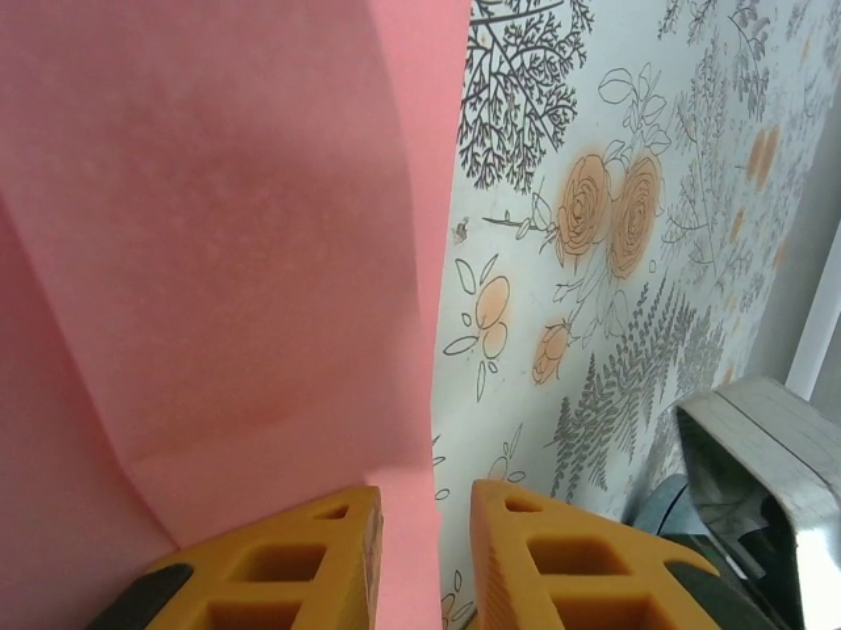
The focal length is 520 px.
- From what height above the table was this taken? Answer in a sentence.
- The lens's height over the table is 5.7 centimetres.
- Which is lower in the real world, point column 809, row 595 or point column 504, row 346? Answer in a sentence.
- The one that's lower is point column 504, row 346.
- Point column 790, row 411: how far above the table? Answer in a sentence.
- Measured up from the table, point column 790, row 411 is at 5.5 centimetres.
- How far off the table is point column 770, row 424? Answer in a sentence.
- Measured up from the table, point column 770, row 424 is at 5.2 centimetres.
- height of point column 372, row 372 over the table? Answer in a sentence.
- Point column 372, row 372 is 0.0 centimetres above the table.
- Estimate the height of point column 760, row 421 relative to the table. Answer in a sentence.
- Relative to the table, the height of point column 760, row 421 is 5.1 centimetres.
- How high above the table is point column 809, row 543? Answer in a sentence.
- Relative to the table, the height of point column 809, row 543 is 6.4 centimetres.
